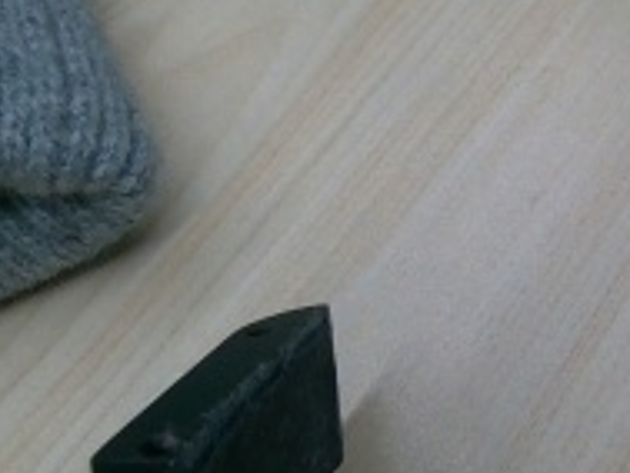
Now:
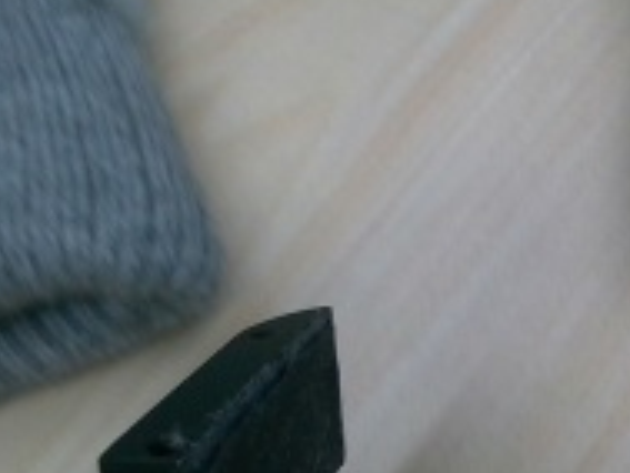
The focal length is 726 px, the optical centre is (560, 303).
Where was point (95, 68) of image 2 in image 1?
out of view
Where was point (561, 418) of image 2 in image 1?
[539, 315]
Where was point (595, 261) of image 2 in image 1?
[567, 158]
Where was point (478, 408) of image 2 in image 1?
[446, 311]
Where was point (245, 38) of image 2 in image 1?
out of view
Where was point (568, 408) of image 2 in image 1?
[546, 305]
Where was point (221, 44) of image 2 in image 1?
out of view
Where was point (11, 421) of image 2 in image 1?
out of view
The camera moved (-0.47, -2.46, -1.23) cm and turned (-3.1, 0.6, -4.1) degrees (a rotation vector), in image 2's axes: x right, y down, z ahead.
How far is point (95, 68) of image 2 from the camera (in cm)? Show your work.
Match in image 1: out of view, so can't triangulate
Depth by eye ≈ 11.8 cm
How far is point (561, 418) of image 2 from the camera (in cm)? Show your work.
Match in image 1: (539, 315)
Lens distortion: small
With the camera's turn undone = (539, 315) rotated by (3.1, -0.6, 4.1) degrees = (532, 274)
Disparity in y = 274 − 418 = -144 px
Pixels from centre = 274 − 303 = -29 px
Depth = (focal length × move down − pixels from centre × move ahead) / disparity = (726 × (-2.46) − (-29) × (-1.23)) / (-144) = (-1785.96 − 35.67) / (-144) = -1821.63 / (-144) = 12.7 cm
